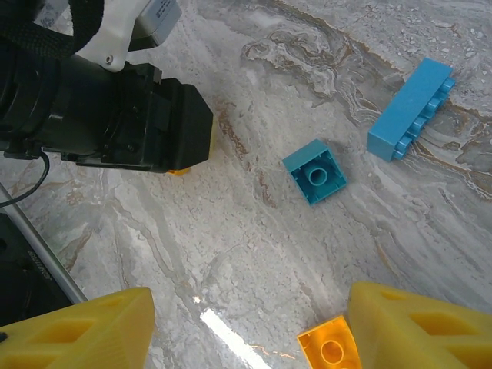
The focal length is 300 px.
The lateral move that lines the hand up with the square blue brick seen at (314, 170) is 0.046 m right.
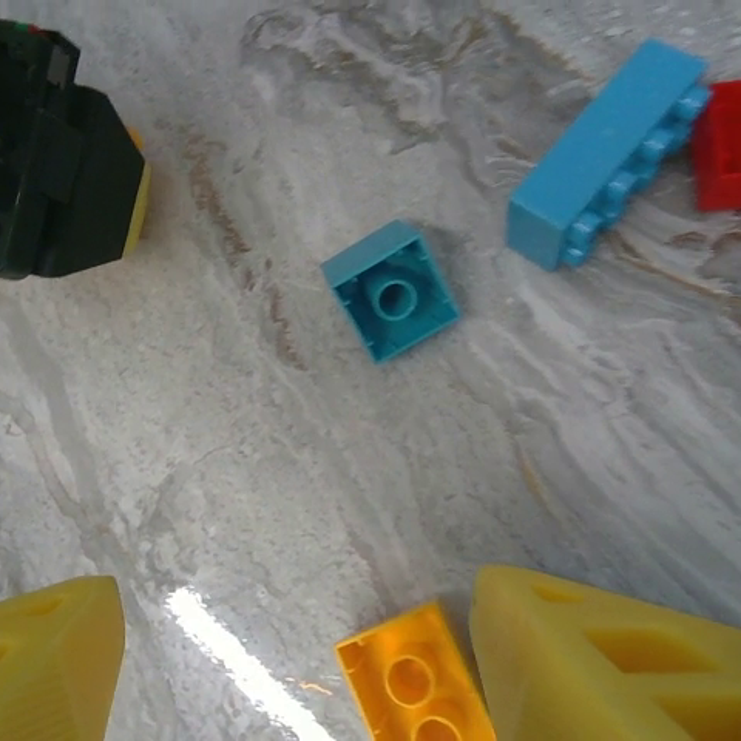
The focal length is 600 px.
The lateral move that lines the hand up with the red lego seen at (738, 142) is 0.128 m right.
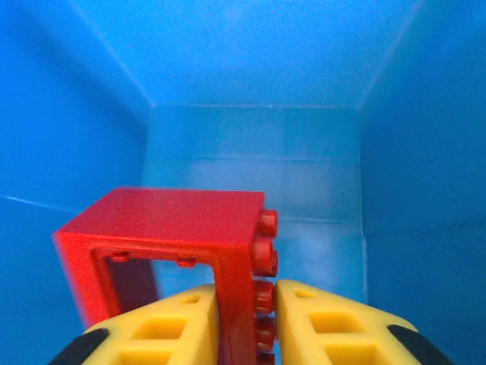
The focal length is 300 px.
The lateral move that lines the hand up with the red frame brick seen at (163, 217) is 0.023 m left.
